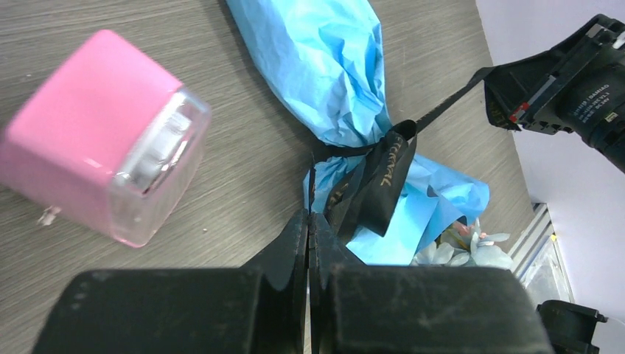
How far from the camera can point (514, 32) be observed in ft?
1.857

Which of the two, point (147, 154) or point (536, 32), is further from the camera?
point (536, 32)

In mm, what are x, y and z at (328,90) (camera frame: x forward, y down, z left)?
(292, -80, -15)

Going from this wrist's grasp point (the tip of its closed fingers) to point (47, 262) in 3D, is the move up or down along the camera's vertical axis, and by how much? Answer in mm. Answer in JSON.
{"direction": "down", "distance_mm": 43}

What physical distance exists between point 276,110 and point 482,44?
450 millimetres

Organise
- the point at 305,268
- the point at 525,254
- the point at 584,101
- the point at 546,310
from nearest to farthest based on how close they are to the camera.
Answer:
1. the point at 305,268
2. the point at 584,101
3. the point at 546,310
4. the point at 525,254

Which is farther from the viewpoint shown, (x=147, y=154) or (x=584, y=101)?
(x=584, y=101)

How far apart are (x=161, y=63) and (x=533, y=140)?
0.679 metres

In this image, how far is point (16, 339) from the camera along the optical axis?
21.6cm

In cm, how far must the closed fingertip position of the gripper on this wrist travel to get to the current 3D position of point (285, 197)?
18.7

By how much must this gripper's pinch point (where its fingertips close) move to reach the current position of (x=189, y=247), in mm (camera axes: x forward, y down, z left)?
(130, 43, 105)

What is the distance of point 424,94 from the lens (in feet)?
1.544

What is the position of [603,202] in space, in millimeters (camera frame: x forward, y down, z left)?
(594, 46, -549)

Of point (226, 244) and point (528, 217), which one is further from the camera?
point (528, 217)

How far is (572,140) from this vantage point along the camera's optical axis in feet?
1.914

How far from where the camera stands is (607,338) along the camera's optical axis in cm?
37.5

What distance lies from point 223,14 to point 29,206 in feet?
0.749

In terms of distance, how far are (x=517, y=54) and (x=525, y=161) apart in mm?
224

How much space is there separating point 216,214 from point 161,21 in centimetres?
17.8

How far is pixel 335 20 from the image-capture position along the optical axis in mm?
291

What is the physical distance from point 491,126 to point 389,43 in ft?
0.889

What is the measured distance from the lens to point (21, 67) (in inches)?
8.82

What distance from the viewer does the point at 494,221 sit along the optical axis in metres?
0.559

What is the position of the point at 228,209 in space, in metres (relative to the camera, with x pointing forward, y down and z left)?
(0.301, 0.030, 0.080)

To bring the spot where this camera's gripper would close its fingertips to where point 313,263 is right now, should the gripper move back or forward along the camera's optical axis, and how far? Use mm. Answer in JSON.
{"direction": "back", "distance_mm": 65}

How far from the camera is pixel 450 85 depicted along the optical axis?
0.507 metres

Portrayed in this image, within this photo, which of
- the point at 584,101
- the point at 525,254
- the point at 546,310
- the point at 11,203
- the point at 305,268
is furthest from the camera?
the point at 525,254
